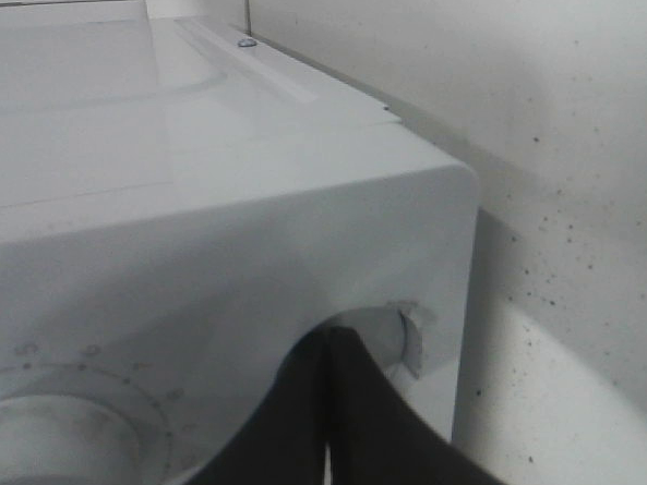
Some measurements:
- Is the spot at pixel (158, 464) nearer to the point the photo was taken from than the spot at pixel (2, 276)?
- No.
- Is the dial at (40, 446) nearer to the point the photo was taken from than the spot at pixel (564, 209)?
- Yes.
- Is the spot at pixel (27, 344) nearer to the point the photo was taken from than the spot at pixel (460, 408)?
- Yes.
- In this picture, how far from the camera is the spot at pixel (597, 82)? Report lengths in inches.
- About 4.0 inches.
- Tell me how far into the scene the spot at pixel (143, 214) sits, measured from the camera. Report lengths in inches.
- About 3.5 inches.
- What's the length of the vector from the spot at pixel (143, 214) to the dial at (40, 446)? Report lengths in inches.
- About 1.5 inches.
